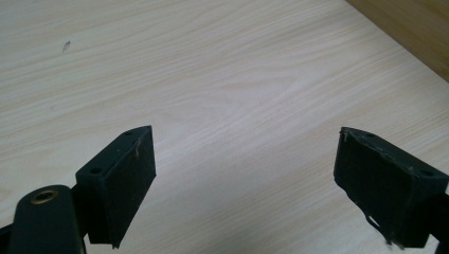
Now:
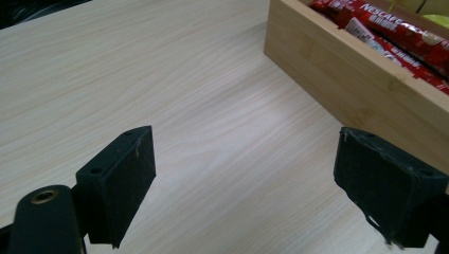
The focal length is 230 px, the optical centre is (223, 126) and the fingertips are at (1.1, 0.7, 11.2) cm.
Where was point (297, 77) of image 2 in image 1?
[380, 20]
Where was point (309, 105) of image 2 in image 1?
[393, 48]
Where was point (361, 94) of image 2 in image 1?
out of view
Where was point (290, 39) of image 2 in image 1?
out of view
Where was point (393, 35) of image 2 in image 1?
out of view
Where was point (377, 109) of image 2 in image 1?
out of view
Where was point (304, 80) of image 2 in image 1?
[389, 22]
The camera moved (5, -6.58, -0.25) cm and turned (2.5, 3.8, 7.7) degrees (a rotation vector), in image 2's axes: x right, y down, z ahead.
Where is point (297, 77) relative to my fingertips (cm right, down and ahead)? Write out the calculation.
In image 1: (380, 20)
Lens distortion: small
Without the rotation = (380, 20) rotated by (-2.5, -3.8, -7.7) degrees = (342, 18)
Parallax in y = 18 − 77 = -59 px
Pixels from centre = 18 − 126 = -108 px
Depth = (focal length × move down − pixels from centre × move ahead) / parallax = (230 × (-6.58) − (-108) × (-0.25)) / (-59) = (-1513.4 − 27) / (-59) = -1540.4 / (-59) = 26.1 cm
Right of the camera = (x − centre x) × depth / focal length = (297 − 223) × 26.1 / 230 = 8.4 cm
Down from the camera = (y − centre y) × depth / focal length = (77 − 126) × 26.1 / 230 = -5.6 cm
From the fingertips = (right, down, depth) − fingertips = (8.4, -5.6, 26.1) − (1.1, 0.7, 11.2) = (7.3, -6.3, 14.9) cm
Between the fingers? no
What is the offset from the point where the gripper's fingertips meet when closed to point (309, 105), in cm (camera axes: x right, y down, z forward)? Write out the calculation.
In image 1: (393, 48)
Lens distortion: small
Without the rotation = (393, 48) rotated by (-2.5, -3.8, -7.7) degrees = (358, 42)
Parallax in y = 42 − 105 = -63 px
Pixels from centre = 42 − 126 = -84 px
Depth = (focal length × move down − pixels from centre × move ahead) / parallax = (230 × (-6.58) − (-84) × (-0.25)) / (-63) = (-1513.4 − 21) / (-63) = -1534.4 / (-63) = 24.4 cm
Right of the camera = (x − centre x) × depth / focal length = (309 − 223) × 24.4 / 230 = 9.1 cm
Down from the camera = (y − centre y) × depth / focal length = (105 − 126) × 24.4 / 230 = -2.2 cm
From the fingertips = (right, down, depth) − fingertips = (9.1, -2.2, 24.4) − (1.1, 0.7, 11.2) = (8.0, -2.9, 13.2) cm
Between the fingers? no
